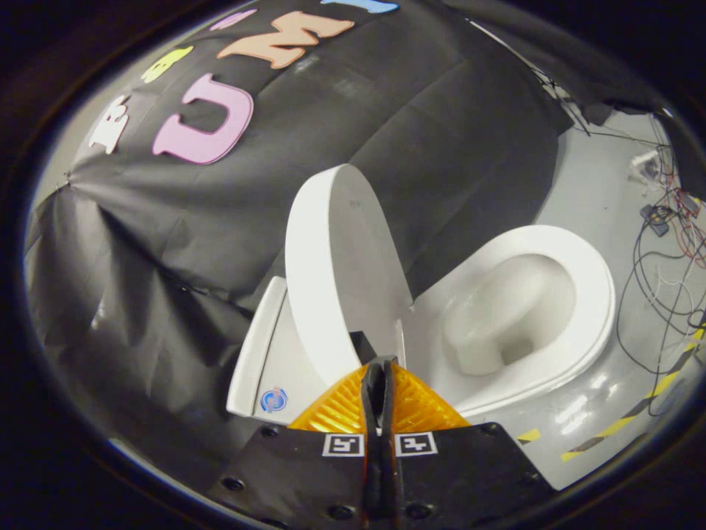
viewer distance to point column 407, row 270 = 73 centimetres
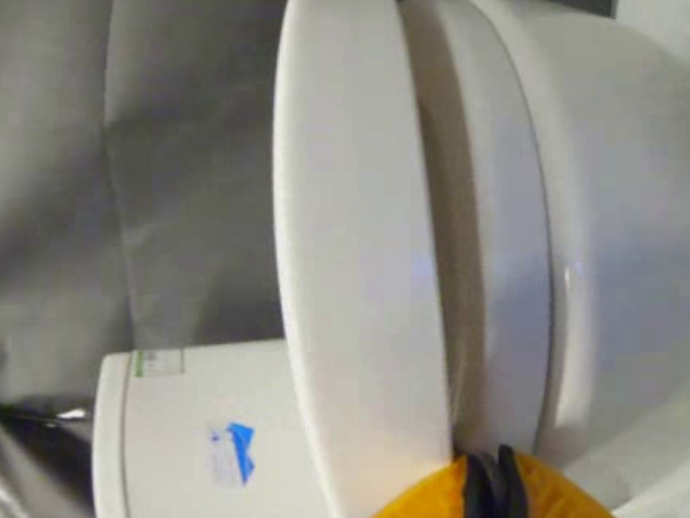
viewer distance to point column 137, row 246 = 72 centimetres
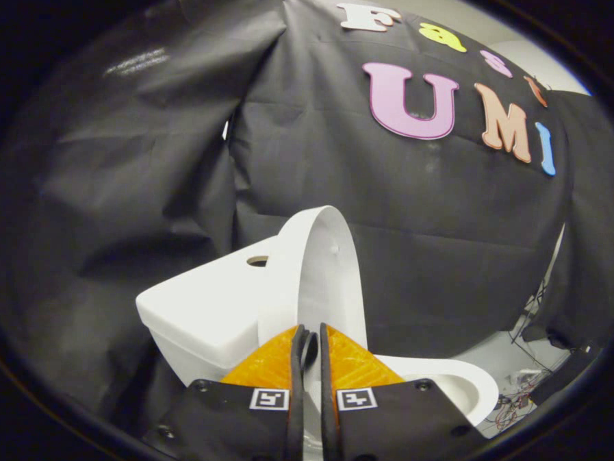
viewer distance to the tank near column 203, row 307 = 16 centimetres
